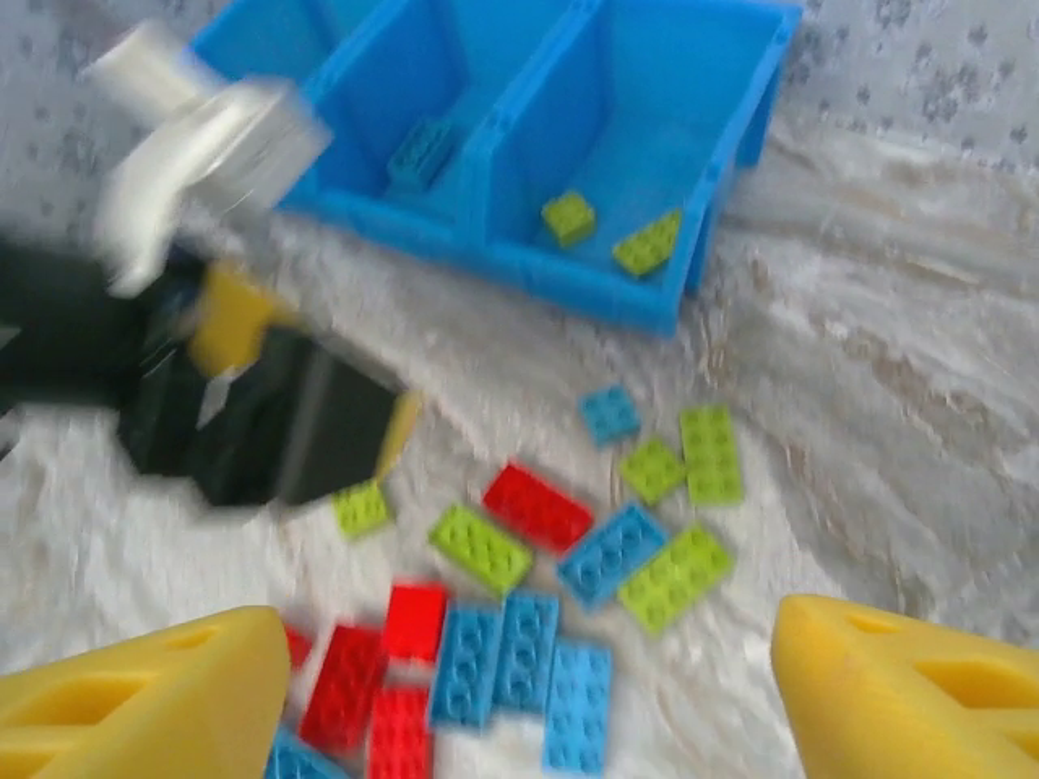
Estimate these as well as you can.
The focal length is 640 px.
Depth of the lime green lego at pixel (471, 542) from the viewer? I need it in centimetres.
About 39.0 centimetres.

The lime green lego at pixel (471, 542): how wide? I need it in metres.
About 0.030 metres.

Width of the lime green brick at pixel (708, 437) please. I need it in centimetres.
About 3.2 centimetres.

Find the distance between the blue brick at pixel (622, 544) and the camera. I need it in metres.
About 0.367 metres.

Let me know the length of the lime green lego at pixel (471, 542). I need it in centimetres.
About 6.4 centimetres.

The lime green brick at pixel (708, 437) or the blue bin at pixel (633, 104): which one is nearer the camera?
The lime green brick.

